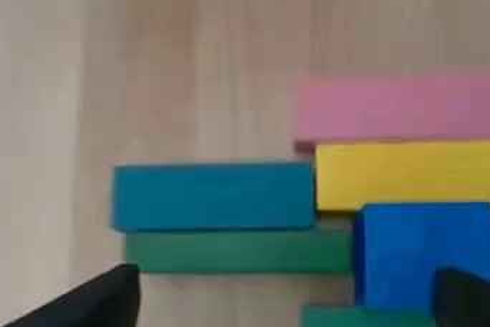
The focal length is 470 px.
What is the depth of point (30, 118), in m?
0.19
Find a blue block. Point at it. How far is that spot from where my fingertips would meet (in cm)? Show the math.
Where the fingertips would meet: at (287, 293), depth ~ 11.0 cm
Blue block: at (214, 195), depth ~ 16.1 cm
Ahead = object depth - fingertip depth = 16.1 - 11.0 = 5.1 cm
Right of the fingertips ~ -2.1 cm
Down from the fingertips ~ -2.5 cm
Straight-line distance = sqrt(ahead**2 + right**2 + down**2) = sqrt(5.1**2 + (-2.1)**2 + (-2.5)**2) = 6.1 cm
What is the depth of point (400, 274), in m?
0.14
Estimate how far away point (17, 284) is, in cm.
17.9
